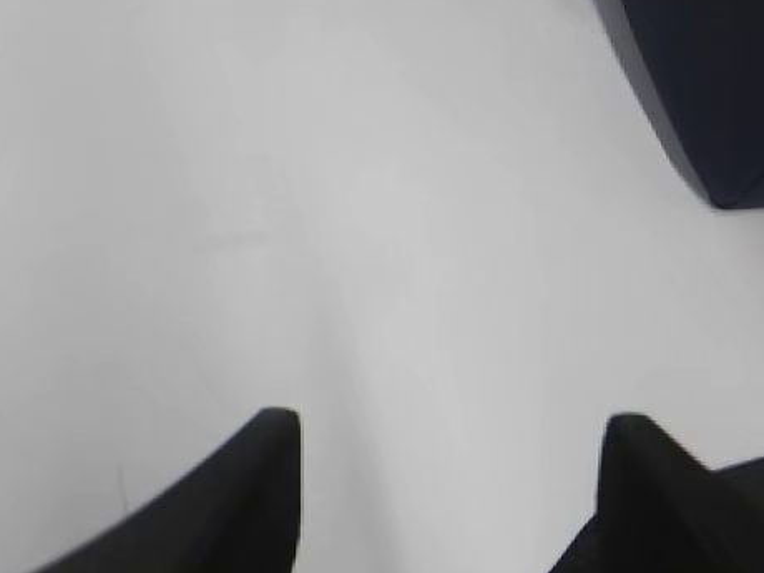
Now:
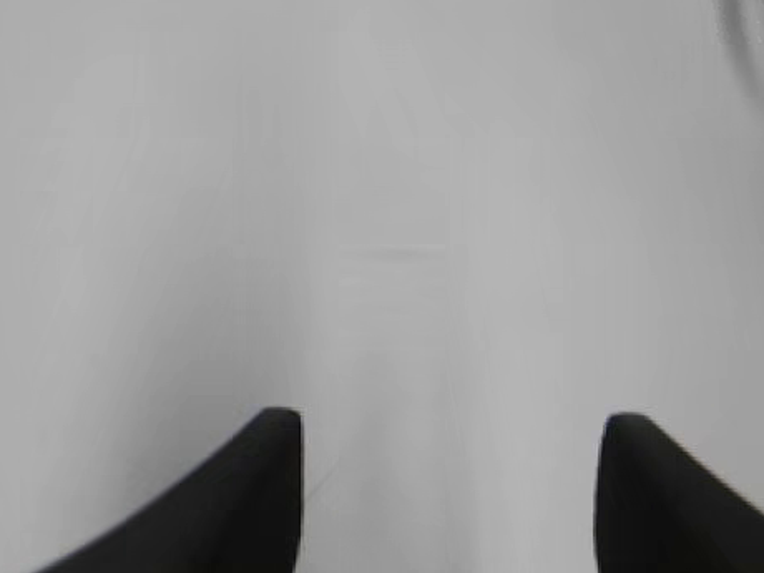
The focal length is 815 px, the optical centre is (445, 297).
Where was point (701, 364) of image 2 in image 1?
[560, 273]
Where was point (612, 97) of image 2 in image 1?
[423, 27]
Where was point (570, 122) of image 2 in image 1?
[387, 61]
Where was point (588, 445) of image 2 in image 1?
[468, 378]
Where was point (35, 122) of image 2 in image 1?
out of view
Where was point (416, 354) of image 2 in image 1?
[280, 330]
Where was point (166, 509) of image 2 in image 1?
on the gripper
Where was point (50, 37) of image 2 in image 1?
out of view
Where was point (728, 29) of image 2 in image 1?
out of view
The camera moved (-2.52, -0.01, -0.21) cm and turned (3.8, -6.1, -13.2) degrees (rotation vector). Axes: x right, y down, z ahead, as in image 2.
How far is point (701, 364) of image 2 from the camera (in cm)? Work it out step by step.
Match in image 1: (560, 273)
Lens distortion: small
With the camera's turn undone = (560, 273) rotated by (-3.8, 6.1, 13.2) degrees = (646, 364)
Parallax in x = 646 - 701 = -55 px
Pixels from centre = 646 - 445 = 201 px
Depth = (focal length * move right - pixels from centre * move ahead) / parallax = (815 * (-2.52) - 201 * (-0.21)) / (-55) = (-2053.8 - (-42.21)) / (-55) = -2011.59 / (-55) = 36.6 cm
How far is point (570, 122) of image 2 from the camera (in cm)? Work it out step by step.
Match in image 1: (387, 61)
Lens distortion: small
With the camera's turn undone = (387, 61) rotated by (-3.8, 6.1, 13.2) degrees = (522, 121)
Parallax in x = 522 - 570 = -48 px
Pixels from centre = 522 - 445 = 77 px
Depth = (focal length * move right - pixels from centre * move ahead) / parallax = (815 * (-2.52) - 77 * (-0.21)) / (-48) = (-2053.8 - (-16.17)) / (-48) = -2037.63 / (-48) = 42.5 cm
